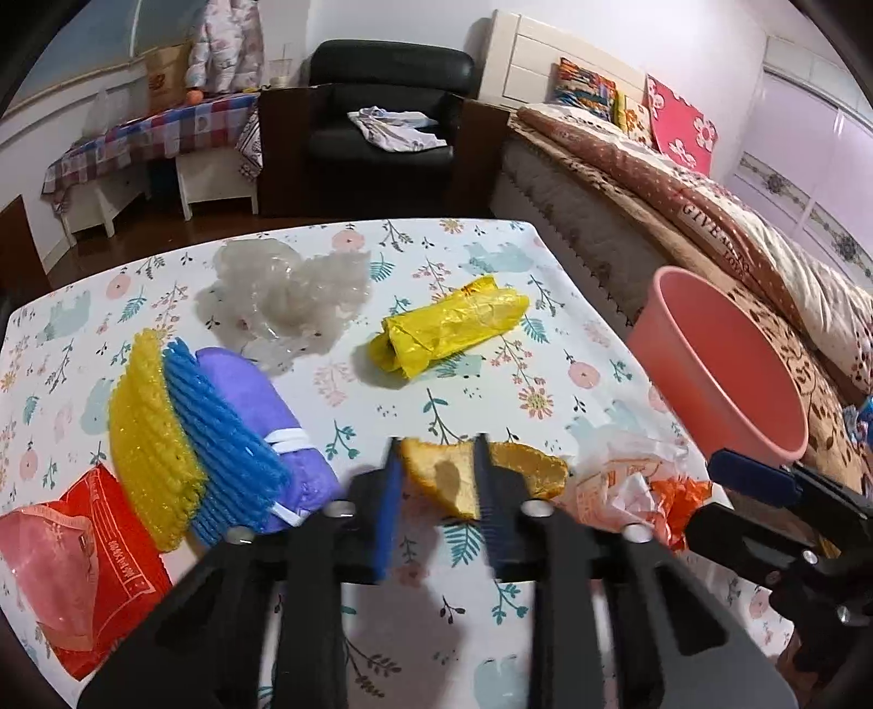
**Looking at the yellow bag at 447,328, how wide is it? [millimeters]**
About 29 mm.

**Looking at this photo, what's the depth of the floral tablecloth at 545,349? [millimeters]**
About 201 mm.

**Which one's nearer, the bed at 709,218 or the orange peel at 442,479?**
The orange peel.

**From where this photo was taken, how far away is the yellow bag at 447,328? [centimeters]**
About 16.4 cm.

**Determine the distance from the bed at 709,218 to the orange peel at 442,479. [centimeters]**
About 65.7 cm.

